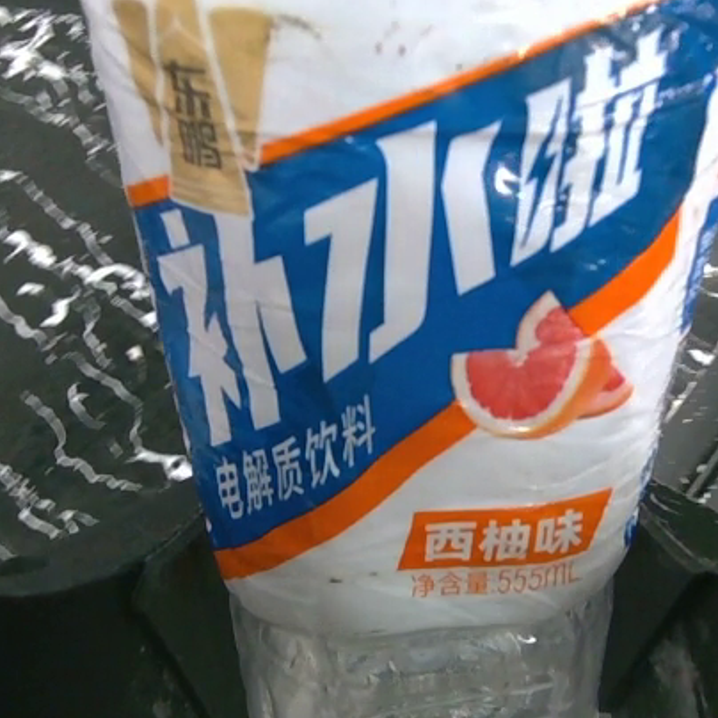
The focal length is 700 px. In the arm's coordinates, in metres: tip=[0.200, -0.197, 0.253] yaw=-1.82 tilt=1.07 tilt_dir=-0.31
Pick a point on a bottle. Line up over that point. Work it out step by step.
Bottle: pixel (427, 150)
Going straight down, the gripper lands at: (427, 437)
Error right in the picture ≈ -0.009 m
Error up in the picture ≈ 0.015 m
Picture right, in the arm's axes = (cos(yaw), sin(yaw)) = (cos(-1.82), sin(-1.82)) = (-0.247, -0.969)
Picture up, in the arm's axes = (-sin(yaw), cos(yaw)) = (0.969, -0.247)
Move = error right * picture right + error up * picture up = -0.009 * (-0.247, -0.969) + 0.015 * (0.969, -0.247) = (0.017, 0.005) m
Goal = tip + move = (0.200, -0.197) + (0.017, 0.005) = (0.217, -0.192) m
Distance to move = sqrt(0.017^2 + 0.005^2) = 0.018 m
Lined up to begin with (within 0.02 m)? 0.018 < 0.02, so yes
